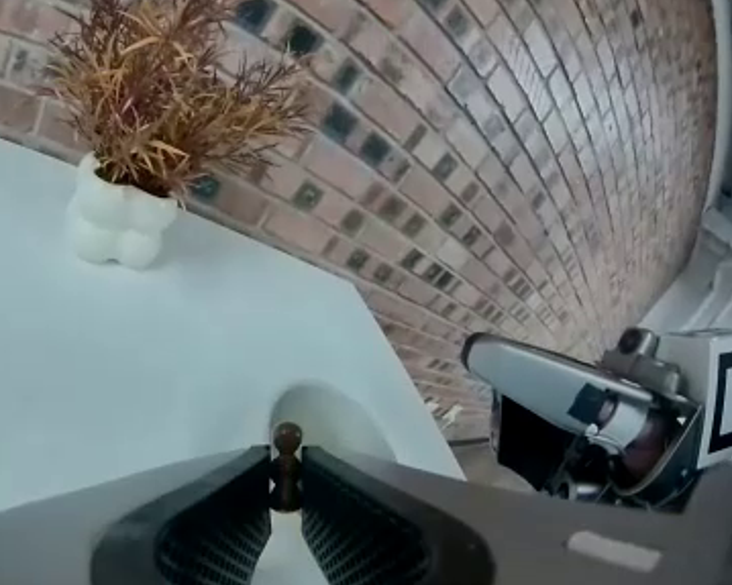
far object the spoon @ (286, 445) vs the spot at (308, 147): The spot at (308, 147)
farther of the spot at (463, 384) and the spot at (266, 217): The spot at (463, 384)
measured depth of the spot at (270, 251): 49 centimetres
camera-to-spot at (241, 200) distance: 43 centimetres
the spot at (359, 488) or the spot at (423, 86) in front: The spot at (359, 488)
